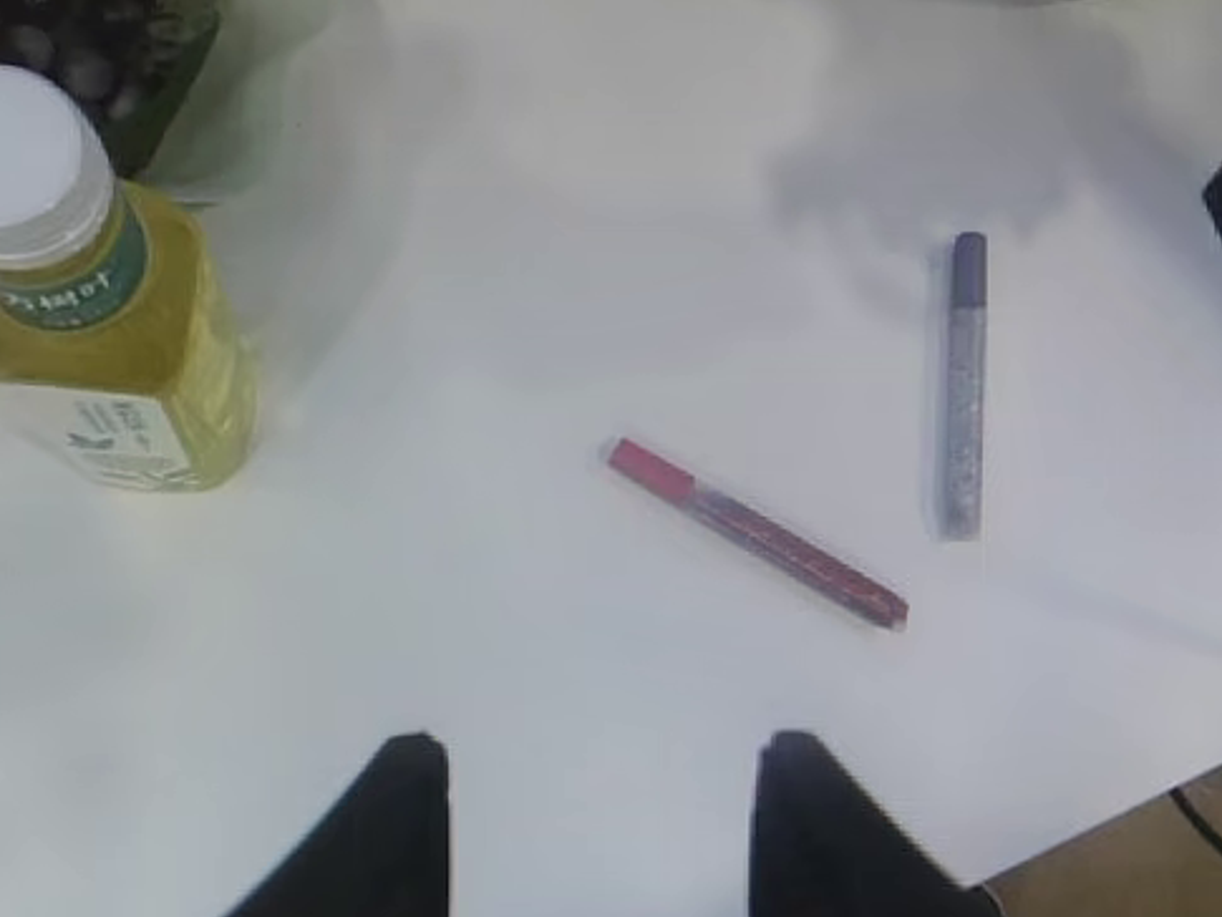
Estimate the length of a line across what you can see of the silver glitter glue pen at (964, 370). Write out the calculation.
Real size: about 12.9 cm
Edges: (960, 540), (969, 233)
Apparent size = sqrt((969 - 960)^2 + (540 - 233)^2) = 307 px
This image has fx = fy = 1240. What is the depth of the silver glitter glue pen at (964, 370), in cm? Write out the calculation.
Distance from the camera = focal length * real size / apparent size = 1240 * 12.9 / 307 = 52.1 cm
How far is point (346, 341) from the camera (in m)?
0.479
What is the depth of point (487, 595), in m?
0.465
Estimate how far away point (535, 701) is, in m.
0.459
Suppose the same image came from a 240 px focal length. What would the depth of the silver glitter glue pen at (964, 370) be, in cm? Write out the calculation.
Distance from the camera = focal length * real size / apparent size = 240 * 12.9 / 307 = 10.1 cm
